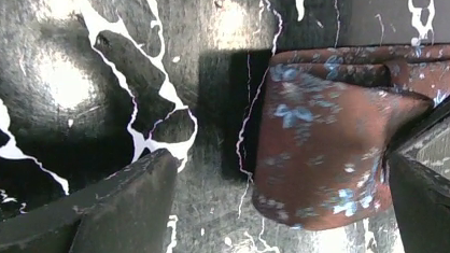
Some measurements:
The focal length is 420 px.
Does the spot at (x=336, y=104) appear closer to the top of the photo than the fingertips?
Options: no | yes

yes

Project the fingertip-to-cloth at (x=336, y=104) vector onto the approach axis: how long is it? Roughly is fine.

14 millimetres

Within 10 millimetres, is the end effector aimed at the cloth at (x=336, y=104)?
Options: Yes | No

No

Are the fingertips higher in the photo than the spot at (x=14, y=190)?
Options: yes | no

yes

